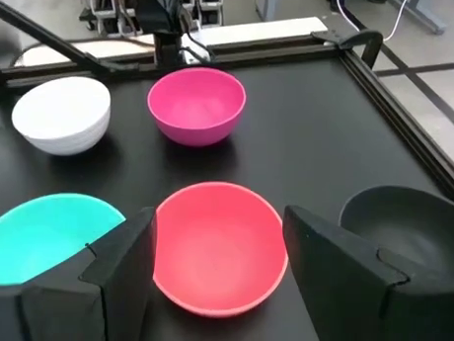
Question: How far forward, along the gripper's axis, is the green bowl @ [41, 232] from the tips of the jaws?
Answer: 7.7 in

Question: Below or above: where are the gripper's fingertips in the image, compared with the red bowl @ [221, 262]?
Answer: above

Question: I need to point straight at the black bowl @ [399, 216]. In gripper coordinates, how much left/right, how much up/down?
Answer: 9.1 in right and 5.1 in down

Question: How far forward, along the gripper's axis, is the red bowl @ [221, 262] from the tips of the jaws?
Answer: 8.1 in

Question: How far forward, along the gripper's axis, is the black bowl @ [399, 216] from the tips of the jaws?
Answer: 8.9 in

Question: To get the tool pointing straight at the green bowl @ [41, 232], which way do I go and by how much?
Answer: 6.6 in left and 5.2 in down

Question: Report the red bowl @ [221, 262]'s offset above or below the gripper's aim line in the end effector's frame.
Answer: 7.0 in down

